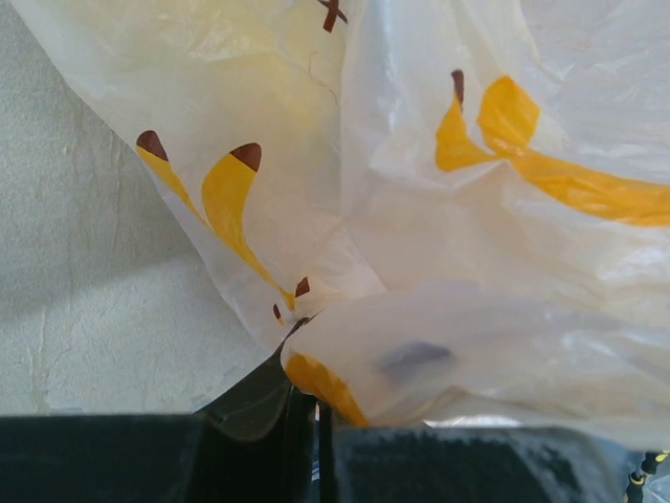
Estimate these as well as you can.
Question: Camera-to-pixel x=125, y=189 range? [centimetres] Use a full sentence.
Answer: Looking through the camera, pixel x=125, y=189 is about 16.0 cm away.

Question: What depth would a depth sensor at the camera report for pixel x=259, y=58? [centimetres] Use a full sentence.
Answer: Relative to the camera, pixel x=259, y=58 sits at a depth of 15.7 cm.

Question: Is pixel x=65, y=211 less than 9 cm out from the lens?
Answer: No

